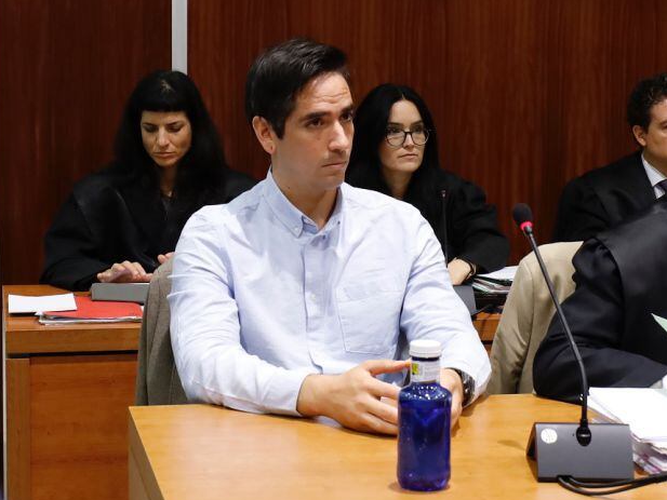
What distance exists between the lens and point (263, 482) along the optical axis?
1723 millimetres

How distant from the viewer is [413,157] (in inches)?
167

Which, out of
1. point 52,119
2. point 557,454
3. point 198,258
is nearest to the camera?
point 557,454

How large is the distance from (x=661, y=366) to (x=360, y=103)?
249cm

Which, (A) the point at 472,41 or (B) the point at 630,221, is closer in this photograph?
(B) the point at 630,221

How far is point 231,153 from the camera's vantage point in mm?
4683

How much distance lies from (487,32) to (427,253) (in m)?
2.48

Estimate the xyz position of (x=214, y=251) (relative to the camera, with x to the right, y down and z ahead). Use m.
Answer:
(-0.24, 0.00, 2.40)

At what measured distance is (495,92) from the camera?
4.85 m

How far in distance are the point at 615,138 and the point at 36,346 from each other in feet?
8.94

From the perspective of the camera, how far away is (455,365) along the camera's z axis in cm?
220

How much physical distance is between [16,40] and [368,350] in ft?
8.20

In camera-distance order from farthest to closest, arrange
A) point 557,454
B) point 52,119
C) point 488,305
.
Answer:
point 52,119 → point 488,305 → point 557,454

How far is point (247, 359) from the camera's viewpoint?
2130 mm

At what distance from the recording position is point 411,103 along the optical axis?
4.29 meters

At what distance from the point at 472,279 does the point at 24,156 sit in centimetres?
175

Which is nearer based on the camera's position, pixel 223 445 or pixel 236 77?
pixel 223 445

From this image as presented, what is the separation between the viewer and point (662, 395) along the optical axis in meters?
2.06

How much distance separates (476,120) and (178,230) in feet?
4.85

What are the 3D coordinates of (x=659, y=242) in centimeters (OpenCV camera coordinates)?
(67, -2, 249)

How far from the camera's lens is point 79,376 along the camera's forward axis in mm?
3182

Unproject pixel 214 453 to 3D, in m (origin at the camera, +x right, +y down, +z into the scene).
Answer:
(-0.18, 0.31, 1.86)

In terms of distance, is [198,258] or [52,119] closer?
[198,258]
